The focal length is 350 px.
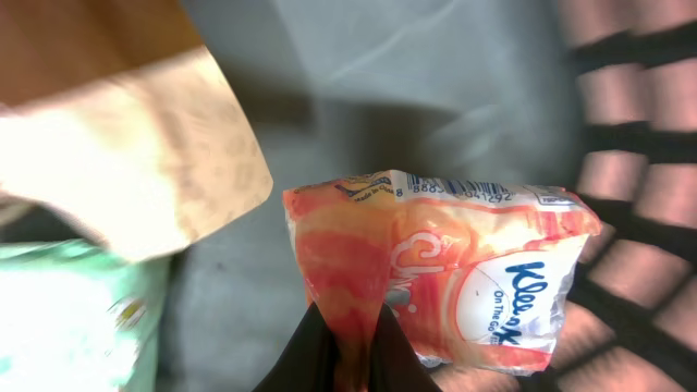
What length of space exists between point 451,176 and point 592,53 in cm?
8.2

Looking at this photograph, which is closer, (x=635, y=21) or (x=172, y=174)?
(x=172, y=174)

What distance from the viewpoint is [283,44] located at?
0.113 metres

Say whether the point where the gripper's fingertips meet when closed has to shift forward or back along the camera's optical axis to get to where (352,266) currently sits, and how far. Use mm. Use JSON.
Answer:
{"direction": "back", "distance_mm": 26}

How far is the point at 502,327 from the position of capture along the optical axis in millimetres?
87

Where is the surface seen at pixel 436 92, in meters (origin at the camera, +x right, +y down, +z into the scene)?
(0.031, -0.038, 0.126)

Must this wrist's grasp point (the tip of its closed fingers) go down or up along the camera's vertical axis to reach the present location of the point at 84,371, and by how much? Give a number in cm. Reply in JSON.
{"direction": "down", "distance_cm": 2.2}

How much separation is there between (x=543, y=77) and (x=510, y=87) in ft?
0.061

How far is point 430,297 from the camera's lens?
84mm

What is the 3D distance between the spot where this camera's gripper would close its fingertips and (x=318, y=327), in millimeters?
22

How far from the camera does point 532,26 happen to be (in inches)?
5.07

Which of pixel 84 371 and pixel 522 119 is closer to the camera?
pixel 84 371

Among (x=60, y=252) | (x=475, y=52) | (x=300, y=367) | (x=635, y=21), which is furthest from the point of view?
(x=635, y=21)

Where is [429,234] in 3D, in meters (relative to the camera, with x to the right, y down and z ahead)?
(0.017, 0.008, 0.076)

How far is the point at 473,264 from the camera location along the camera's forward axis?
8.0 cm

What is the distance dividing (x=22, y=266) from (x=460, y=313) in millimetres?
115

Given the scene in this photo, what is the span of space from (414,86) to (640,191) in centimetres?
13.9

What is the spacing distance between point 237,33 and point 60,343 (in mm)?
109

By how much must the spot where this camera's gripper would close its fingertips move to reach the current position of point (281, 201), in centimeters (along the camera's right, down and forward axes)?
(-2.4, -3.2, 3.4)

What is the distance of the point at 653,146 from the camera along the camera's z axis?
168mm

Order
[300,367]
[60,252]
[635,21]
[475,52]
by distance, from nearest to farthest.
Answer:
[300,367] < [60,252] < [475,52] < [635,21]

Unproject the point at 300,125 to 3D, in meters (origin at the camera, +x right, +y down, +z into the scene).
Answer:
(-0.017, -0.025, 0.124)

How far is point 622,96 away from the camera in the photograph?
6.19 inches

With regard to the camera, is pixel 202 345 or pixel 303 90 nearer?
pixel 303 90

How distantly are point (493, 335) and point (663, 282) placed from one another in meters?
0.178

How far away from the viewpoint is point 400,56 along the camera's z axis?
119 mm

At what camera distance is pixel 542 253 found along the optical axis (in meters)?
0.080
